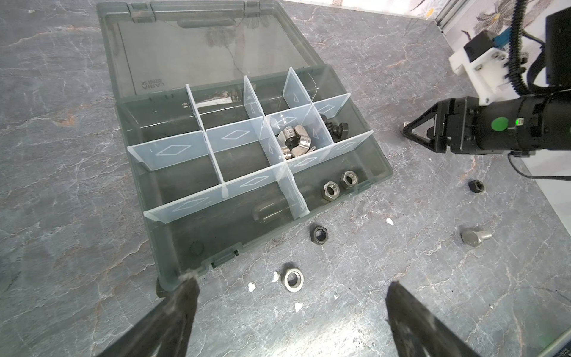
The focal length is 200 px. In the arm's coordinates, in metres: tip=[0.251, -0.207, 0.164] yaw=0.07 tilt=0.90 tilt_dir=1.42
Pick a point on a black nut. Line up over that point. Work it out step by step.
Black nut: at (319, 238)
Spot straight below the gripper: (253, 277)
Offset right in the image ≈ 0.084 m
Offset up in the image ≈ 0.043 m
Image right, in the arm's axes = (cos(yaw), sin(yaw)) = (cos(0.07), sin(0.07)) = (0.998, 0.070)
Image up, in the arm's axes = (-sin(yaw), cos(yaw)) = (-0.070, 0.998)
Move = offset right × image right + offset up × image up = 0.084 × (0.998, 0.070) + 0.043 × (-0.070, 0.998) = (0.081, 0.049) m
Target = tip + move = (0.251, -0.207) + (0.081, 0.049) = (0.332, -0.158) m
Length of the move = √(0.081² + 0.049²) = 0.095 m
Lined up before the move (within 0.02 m)? 0.095 ≥ 0.02, so no
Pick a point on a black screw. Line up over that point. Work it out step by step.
Black screw: at (338, 129)
Spot straight below the gripper: (253, 277)
Offset right in the image ≈ 0.120 m
Offset up in the image ≈ 0.201 m
Image right, in the arm's axes = (cos(yaw), sin(yaw)) = (cos(0.07), sin(0.07)) = (0.998, 0.070)
Image up, in the arm's axes = (-sin(yaw), cos(yaw)) = (-0.070, 0.998)
Move = offset right × image right + offset up × image up = 0.120 × (0.998, 0.070) + 0.201 × (-0.070, 0.998) = (0.106, 0.209) m
Target = tip + move = (0.251, -0.207) + (0.106, 0.209) = (0.357, 0.002) m
Length of the move = √(0.106² + 0.209²) = 0.234 m
Lined up before the move (within 0.02 m)? 0.234 ≥ 0.02, so no
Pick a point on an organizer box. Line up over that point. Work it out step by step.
Organizer box: at (191, 235)
Spot straight below the gripper: (253, 277)
Offset right in the image ≈ -0.075 m
Offset up in the image ≈ 0.042 m
Image right, in the arm's axes = (cos(yaw), sin(yaw)) = (cos(0.07), sin(0.07)) = (0.998, 0.070)
Image up, in the arm's axes = (-sin(yaw), cos(yaw)) = (-0.070, 0.998)
Move = offset right × image right + offset up × image up = -0.075 × (0.998, 0.070) + 0.042 × (-0.070, 0.998) = (-0.078, 0.037) m
Target = tip + move = (0.251, -0.207) + (-0.078, 0.037) = (0.173, -0.170) m
Length of the move = √((-0.078)² + 0.037²) = 0.086 m
Lined up before the move (within 0.02 m)? 0.086 ≥ 0.02, so no
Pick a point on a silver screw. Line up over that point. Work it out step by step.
Silver screw: at (473, 237)
Spot straight below the gripper: (253, 277)
Offset right in the image ≈ 0.341 m
Offset up in the image ≈ 0.048 m
Image right, in the arm's axes = (cos(yaw), sin(yaw)) = (cos(0.07), sin(0.07)) = (0.998, 0.070)
Image up, in the arm's axes = (-sin(yaw), cos(yaw)) = (-0.070, 0.998)
Move = offset right × image right + offset up × image up = 0.341 × (0.998, 0.070) + 0.048 × (-0.070, 0.998) = (0.337, 0.072) m
Target = tip + move = (0.251, -0.207) + (0.337, 0.072) = (0.588, -0.135) m
Length of the move = √(0.337² + 0.072²) = 0.345 m
Lined up before the move (within 0.02 m)? 0.345 ≥ 0.02, so no
